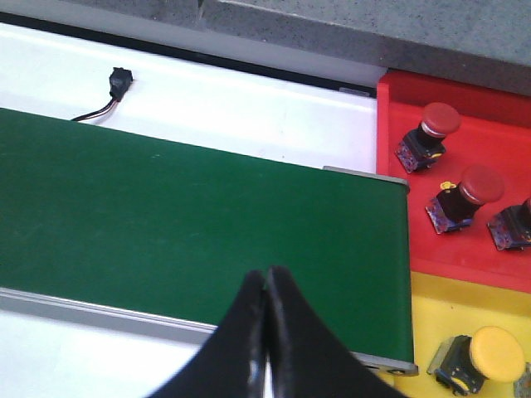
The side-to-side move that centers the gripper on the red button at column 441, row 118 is 165 millimeters right.
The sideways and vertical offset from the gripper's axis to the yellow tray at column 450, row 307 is 166 millimeters right and 161 millimeters down.
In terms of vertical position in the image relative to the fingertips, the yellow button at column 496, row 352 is further down.
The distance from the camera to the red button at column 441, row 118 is 393 millimeters.
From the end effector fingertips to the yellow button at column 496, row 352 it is 242 millimeters.
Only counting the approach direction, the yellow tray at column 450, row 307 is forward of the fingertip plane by 217 millimeters.
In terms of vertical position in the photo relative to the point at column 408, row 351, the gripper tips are further up.
